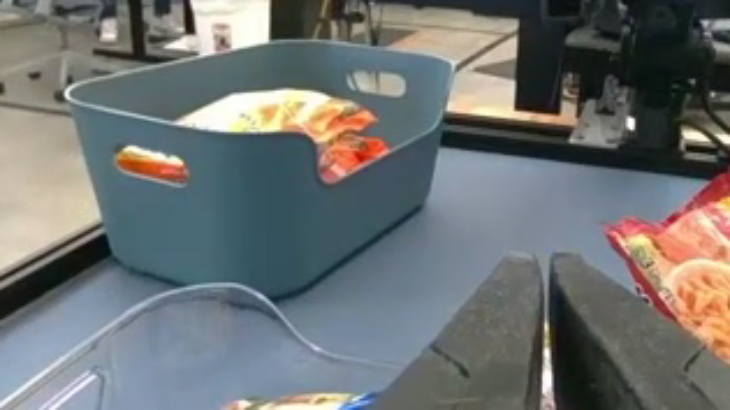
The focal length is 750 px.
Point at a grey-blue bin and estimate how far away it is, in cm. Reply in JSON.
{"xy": [256, 225], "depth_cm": 44.9}
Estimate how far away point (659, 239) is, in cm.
31.4
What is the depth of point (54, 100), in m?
3.829
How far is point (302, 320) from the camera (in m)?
0.455
